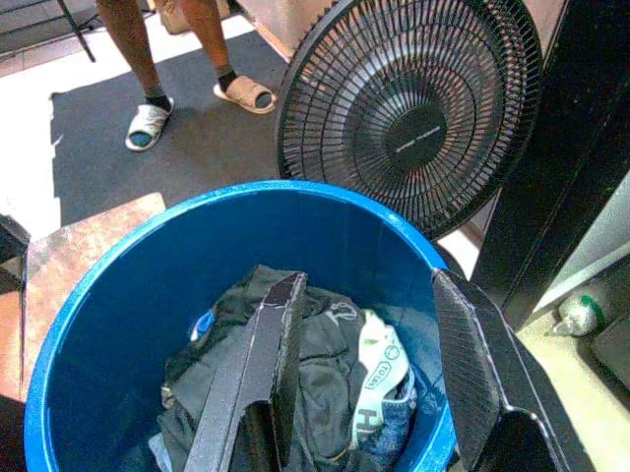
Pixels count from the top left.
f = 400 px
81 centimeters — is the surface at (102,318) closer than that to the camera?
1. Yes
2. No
1
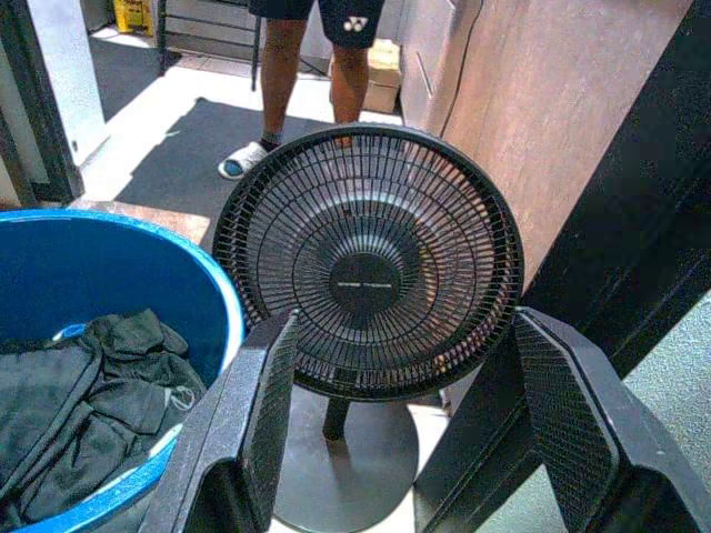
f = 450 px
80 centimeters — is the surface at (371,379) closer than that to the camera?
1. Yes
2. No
1
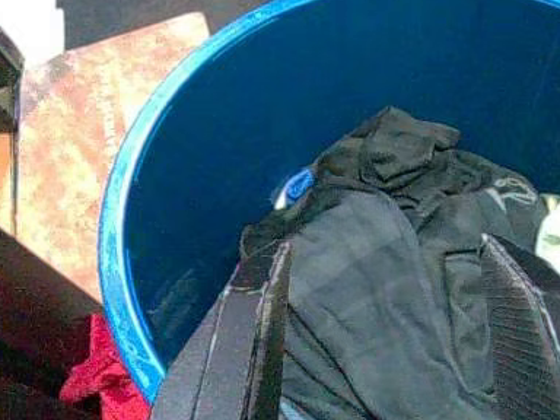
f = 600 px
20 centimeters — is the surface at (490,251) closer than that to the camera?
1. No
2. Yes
2
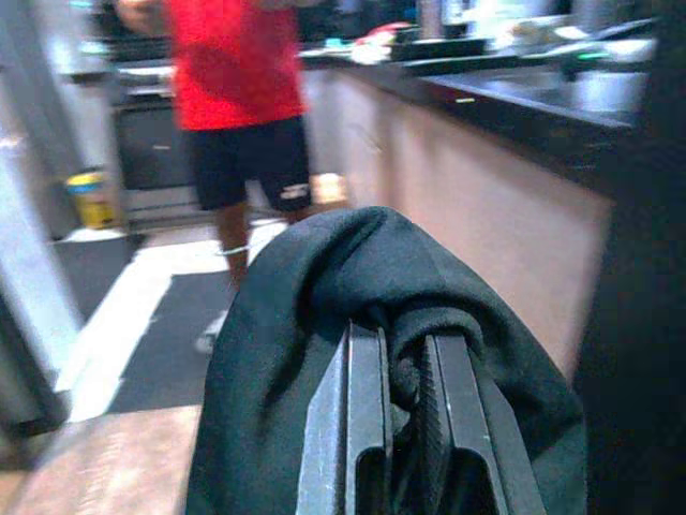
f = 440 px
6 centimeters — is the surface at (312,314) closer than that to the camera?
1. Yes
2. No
2
